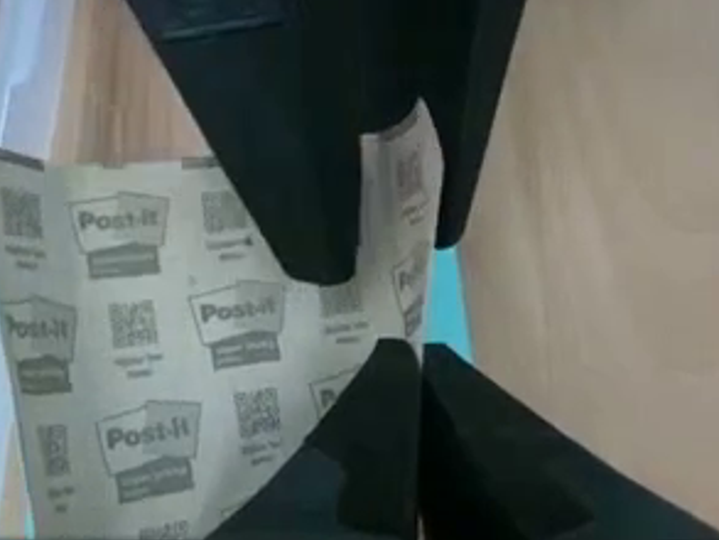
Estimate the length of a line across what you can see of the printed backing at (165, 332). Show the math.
Real size ≈ 5.8 cm
Opposite edges: (3, 344), (421, 314)
Size in the image = √((421 − 3)² + (344 − 314)²) = 419 px
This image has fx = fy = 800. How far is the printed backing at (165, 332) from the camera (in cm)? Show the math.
Depth = focal length × real size ÷ size in the image = 800 × 5.8 ÷ 419 = 11.1 cm
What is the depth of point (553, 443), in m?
0.075
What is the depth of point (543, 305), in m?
0.148
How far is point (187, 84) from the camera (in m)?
0.101
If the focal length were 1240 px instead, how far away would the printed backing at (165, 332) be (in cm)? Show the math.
Depth = focal length × real size ÷ size in the image = 1240 × 5.8 ÷ 419 = 17.2 cm
